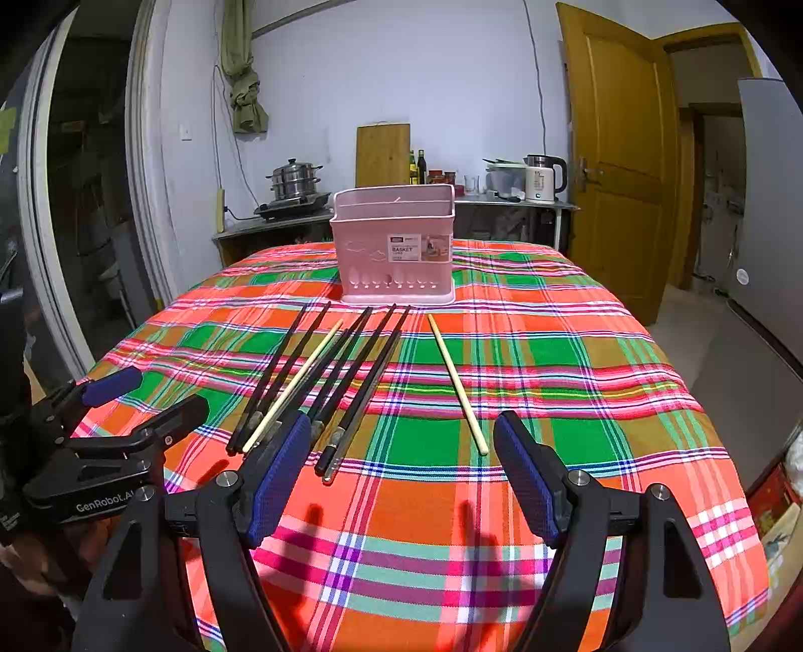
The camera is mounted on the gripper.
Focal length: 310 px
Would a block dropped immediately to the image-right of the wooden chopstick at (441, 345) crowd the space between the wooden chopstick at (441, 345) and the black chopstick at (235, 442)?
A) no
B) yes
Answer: A
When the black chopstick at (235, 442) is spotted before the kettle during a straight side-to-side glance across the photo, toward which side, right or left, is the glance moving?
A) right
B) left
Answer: A
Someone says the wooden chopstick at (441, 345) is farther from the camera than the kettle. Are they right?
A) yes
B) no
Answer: B
